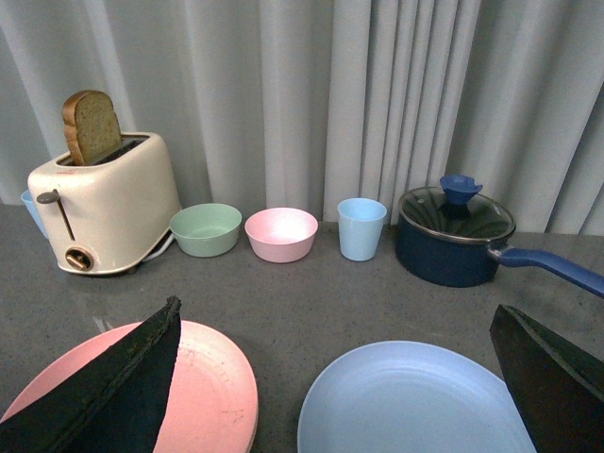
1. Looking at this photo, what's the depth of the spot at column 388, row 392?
~39.0 centimetres
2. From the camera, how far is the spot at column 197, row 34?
~55.2 centimetres
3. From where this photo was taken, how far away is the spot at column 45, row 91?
~62.5 centimetres
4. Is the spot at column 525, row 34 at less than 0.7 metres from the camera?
yes
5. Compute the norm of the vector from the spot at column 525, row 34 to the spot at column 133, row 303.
~66.4 centimetres
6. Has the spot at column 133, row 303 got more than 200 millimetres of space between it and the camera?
yes
